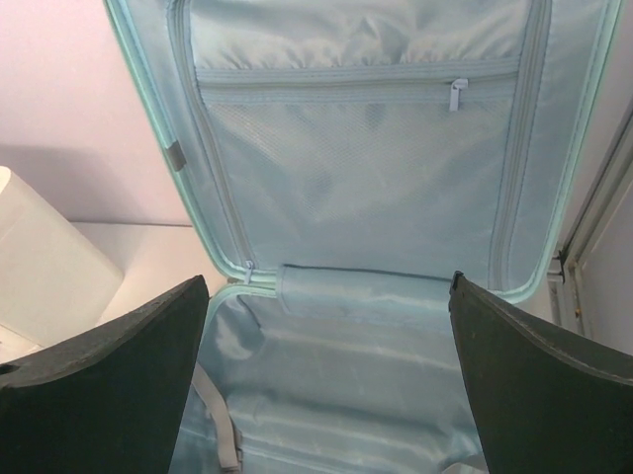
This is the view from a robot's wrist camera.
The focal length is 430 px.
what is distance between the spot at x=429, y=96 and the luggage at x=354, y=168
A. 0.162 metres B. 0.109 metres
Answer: B
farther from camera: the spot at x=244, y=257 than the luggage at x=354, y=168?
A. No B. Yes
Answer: B
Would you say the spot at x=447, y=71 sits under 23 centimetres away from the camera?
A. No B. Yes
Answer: A
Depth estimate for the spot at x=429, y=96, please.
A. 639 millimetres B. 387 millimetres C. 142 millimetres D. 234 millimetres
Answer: B
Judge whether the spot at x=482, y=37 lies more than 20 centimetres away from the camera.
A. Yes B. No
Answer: A
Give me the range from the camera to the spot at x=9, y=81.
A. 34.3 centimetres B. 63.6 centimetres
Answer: B
